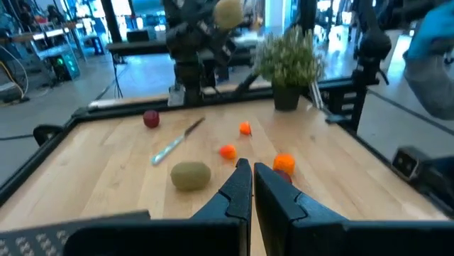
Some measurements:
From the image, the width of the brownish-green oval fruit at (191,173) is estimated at 4.8 cm.
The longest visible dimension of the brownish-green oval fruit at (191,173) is 6.8 cm.
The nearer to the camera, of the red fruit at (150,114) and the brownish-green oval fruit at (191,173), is the brownish-green oval fruit.
